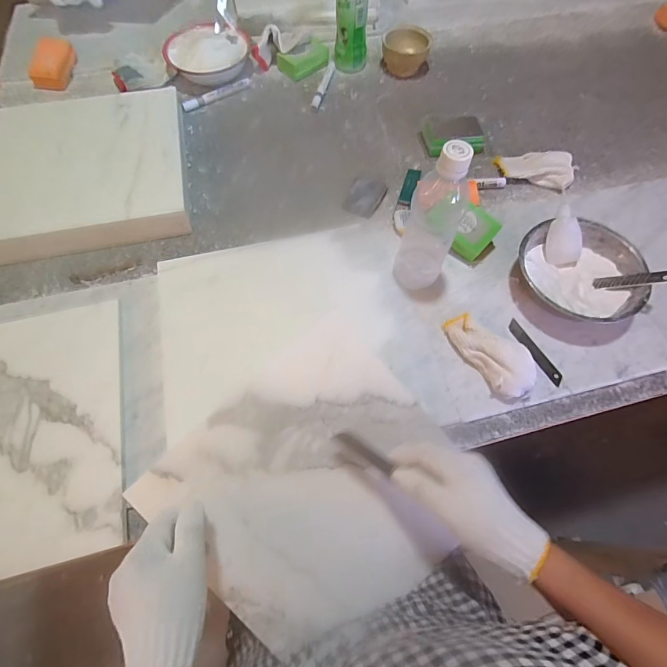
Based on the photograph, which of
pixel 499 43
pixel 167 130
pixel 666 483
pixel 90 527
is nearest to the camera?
pixel 90 527

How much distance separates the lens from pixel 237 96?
73.1 centimetres

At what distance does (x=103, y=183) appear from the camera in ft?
1.908

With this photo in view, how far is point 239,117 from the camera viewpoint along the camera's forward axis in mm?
700

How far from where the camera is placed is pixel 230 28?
0.741m

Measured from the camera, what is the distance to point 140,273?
548mm

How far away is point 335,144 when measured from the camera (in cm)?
67.6

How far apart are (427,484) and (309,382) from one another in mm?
162

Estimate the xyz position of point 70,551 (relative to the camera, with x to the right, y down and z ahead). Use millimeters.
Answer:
(-266, 219, 380)

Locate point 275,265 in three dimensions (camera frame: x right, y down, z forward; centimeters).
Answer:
(-8.3, -9.7, 53.9)

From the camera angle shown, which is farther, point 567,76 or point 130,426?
point 567,76

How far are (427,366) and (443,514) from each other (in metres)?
0.187

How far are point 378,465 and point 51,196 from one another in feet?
1.954

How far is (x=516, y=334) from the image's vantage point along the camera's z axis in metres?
0.505

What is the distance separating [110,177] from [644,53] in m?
1.085

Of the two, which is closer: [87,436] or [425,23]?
[87,436]

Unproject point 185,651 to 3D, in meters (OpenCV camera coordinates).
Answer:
(-0.111, 0.238, 0.282)

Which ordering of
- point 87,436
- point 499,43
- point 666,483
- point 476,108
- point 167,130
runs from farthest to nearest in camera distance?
point 666,483 > point 499,43 > point 476,108 > point 167,130 > point 87,436

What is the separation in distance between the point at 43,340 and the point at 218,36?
664mm

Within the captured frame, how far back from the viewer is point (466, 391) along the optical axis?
0.473m

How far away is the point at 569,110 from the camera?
73.3 centimetres

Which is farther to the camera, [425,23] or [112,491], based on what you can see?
[425,23]

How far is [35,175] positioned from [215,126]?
0.299 meters
